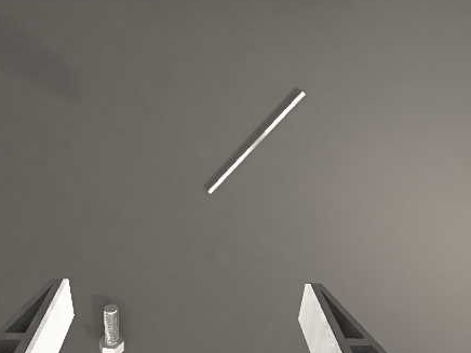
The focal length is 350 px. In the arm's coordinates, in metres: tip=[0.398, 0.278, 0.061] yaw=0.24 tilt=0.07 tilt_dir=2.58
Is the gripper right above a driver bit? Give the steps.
Driver bit: at (256, 140)
Spot straight below the gripper: (198, 190)
Gap right in the picture ≈ 0.033 m
Gap up in the picture ≈ 0.032 m
Picture right, in the arm's axes = (cos(yaw), sin(yaw)) = (cos(0.24), sin(0.24)) = (0.971, 0.238)
Picture up, in the arm's axes = (-sin(yaw), cos(yaw)) = (-0.238, 0.971)
Move = gap right × picture right + gap up × picture up = 0.033 × (0.971, 0.238) + 0.032 × (-0.238, 0.971) = (0.024, 0.039) m
Goal = tip + move = (0.398, 0.278) + (0.024, 0.039) = (0.422, 0.317) m
Distance to move = √(0.024² + 0.039²) = 0.046 m
Lined up (within 0.02 m)? 0.046 ≥ 0.02, so no
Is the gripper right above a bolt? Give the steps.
Bolt: at (112, 334)
Spot straight below the gripper: (198, 190)
Gap right in the picture ≈ -0.057 m
Gap up in the picture ≈ -0.107 m
Picture right, in the arm's axes = (cos(yaw), sin(yaw)) = (cos(0.24), sin(0.24)) = (0.971, 0.238)
Picture up, in the arm's axes = (-sin(yaw), cos(yaw)) = (-0.238, 0.971)
Move = gap right × picture right + gap up × picture up = -0.057 × (0.971, 0.238) + (-0.107) × (-0.238, 0.971) = (-0.030, -0.117) m
Goal = tip + move = (0.398, 0.278) + (-0.030, -0.117) = (0.368, 0.161) m
Distance to move = √((-0.030)² + (-0.117)²) = 0.121 m
Lined up (within 0.02 m)? 0.121 ≥ 0.02, so no
